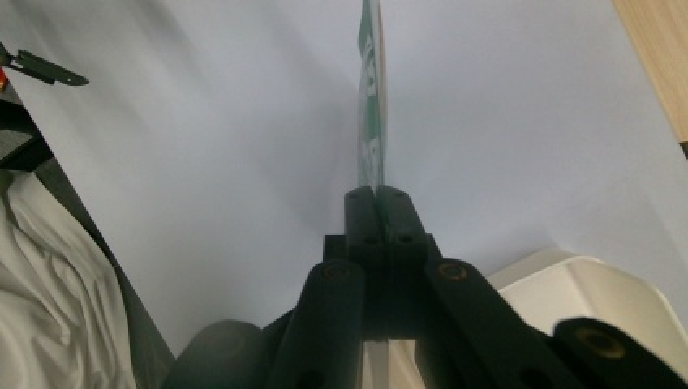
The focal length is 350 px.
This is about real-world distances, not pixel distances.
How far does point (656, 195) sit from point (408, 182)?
212mm

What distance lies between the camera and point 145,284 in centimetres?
35.3

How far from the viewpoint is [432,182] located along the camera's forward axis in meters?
0.316

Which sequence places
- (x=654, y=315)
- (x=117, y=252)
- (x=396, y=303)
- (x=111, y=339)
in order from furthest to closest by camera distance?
(x=111, y=339) > (x=117, y=252) > (x=654, y=315) > (x=396, y=303)

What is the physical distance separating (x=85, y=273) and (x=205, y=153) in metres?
0.260

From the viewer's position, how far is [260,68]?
1.034ft

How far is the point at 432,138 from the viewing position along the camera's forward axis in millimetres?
311

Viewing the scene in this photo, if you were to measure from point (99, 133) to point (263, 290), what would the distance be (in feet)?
0.720

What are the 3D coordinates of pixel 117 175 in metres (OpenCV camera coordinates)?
(-0.219, -0.019, 0.341)

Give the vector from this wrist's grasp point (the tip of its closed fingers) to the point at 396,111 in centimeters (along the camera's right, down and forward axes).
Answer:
(3.9, -8.3, 19.9)

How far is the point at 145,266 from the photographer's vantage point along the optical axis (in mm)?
350

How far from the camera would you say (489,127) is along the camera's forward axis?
1.004ft

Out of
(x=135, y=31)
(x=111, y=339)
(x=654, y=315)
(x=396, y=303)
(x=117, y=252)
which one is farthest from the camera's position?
(x=111, y=339)

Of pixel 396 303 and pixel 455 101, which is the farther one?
pixel 455 101

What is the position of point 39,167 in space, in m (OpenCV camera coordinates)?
(-0.427, -0.039, 0.493)

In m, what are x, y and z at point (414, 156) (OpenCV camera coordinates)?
(0.064, -0.035, 0.314)

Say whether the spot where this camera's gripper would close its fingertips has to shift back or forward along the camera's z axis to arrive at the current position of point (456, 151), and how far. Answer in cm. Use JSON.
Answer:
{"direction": "forward", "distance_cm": 19.9}

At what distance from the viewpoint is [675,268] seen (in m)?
0.307

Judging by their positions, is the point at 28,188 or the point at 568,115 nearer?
the point at 568,115

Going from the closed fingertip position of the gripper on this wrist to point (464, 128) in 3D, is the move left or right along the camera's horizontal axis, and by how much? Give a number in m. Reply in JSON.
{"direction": "right", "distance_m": 0.098}

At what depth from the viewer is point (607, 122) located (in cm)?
29.7

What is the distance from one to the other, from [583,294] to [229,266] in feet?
1.072

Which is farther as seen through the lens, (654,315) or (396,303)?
(654,315)

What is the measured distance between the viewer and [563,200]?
30.8cm

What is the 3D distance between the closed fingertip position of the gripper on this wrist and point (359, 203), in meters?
0.007

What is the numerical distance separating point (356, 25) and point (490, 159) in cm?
16.6

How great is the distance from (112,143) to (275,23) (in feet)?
0.634
